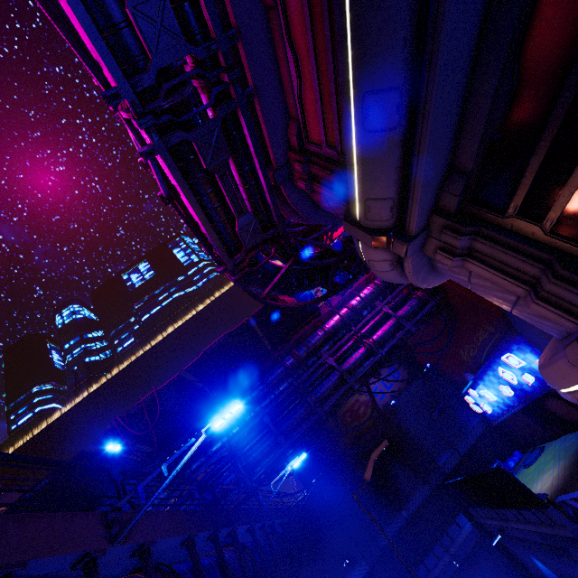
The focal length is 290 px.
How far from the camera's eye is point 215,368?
637 inches

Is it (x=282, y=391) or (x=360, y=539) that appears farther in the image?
(x=360, y=539)

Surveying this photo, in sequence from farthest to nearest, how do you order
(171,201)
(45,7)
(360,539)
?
(360,539) → (171,201) → (45,7)

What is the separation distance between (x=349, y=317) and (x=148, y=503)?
1540 cm

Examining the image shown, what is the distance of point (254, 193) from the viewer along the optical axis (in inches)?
347

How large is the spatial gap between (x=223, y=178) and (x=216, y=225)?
1596 millimetres

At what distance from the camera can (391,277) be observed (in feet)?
26.5

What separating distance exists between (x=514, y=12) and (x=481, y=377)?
2236cm

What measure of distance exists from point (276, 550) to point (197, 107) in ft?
58.2

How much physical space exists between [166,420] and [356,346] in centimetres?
1208

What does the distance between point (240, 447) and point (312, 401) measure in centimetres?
502

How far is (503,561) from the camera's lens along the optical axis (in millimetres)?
19109

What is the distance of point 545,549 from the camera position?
44.8ft

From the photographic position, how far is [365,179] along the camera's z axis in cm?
545

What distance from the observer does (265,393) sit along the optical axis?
1759cm

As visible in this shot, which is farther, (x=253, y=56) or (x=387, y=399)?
(x=387, y=399)

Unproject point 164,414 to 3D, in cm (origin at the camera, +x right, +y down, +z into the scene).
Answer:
(-668, 673, 1555)

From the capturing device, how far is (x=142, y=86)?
5445mm

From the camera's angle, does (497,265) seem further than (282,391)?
No

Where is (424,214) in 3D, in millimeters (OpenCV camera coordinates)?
(2643, -1458, 5656)

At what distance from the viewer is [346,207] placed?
7.71m

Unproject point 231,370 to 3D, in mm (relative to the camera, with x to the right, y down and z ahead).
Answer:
(-3417, 4870, 17219)

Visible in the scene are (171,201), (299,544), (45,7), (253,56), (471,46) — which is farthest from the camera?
(299,544)
